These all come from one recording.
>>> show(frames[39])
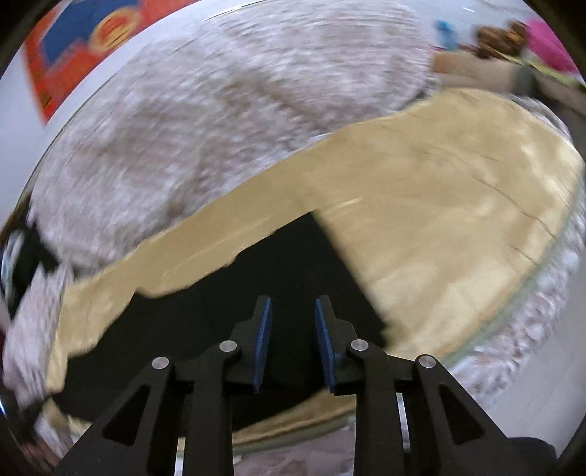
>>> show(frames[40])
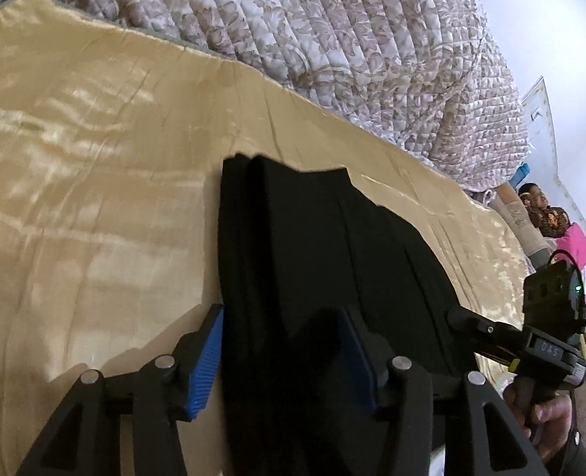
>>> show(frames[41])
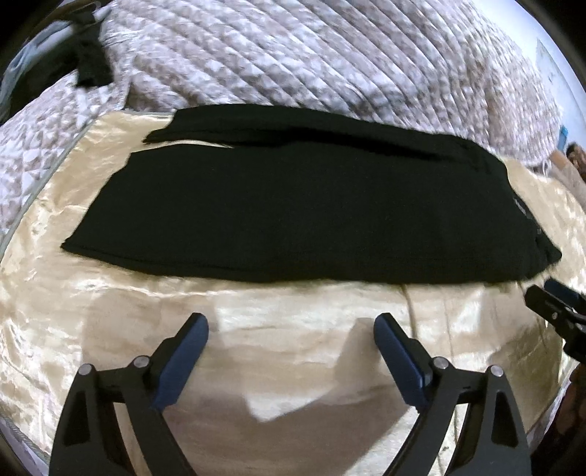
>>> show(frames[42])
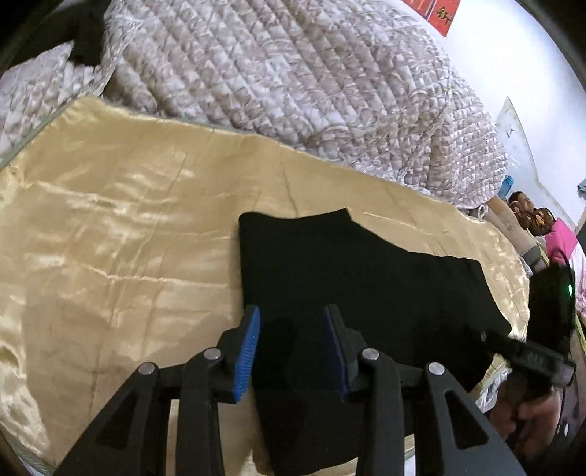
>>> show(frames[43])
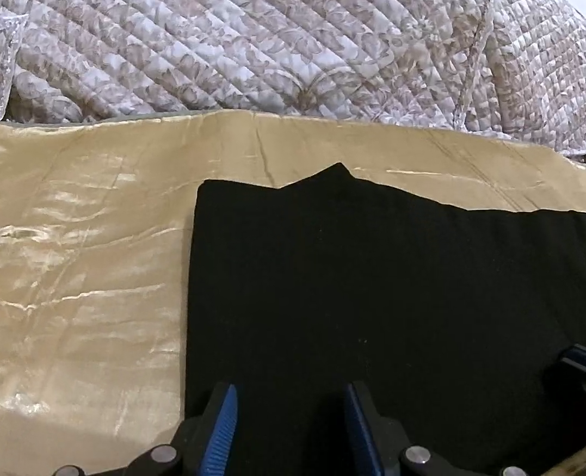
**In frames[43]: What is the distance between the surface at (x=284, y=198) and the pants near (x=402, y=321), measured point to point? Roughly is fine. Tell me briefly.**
Approximately 11 centimeters.

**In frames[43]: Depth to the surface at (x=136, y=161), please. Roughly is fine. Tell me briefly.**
Close to 31 centimeters.

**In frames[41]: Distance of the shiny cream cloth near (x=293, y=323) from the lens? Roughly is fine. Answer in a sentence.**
It's roughly 12 centimeters from the lens.

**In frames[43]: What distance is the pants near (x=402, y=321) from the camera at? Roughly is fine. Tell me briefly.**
Estimated at 15 centimeters.

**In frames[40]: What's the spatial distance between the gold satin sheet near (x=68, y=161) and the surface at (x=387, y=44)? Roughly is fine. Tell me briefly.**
Close to 49 centimeters.

